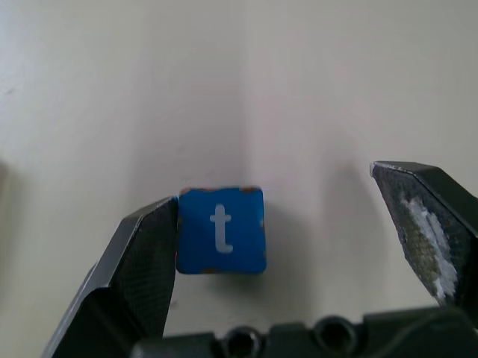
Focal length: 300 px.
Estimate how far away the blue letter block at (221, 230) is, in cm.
9.9
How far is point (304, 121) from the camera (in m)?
0.128
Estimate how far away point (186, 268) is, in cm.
9.5
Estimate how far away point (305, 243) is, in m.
0.111
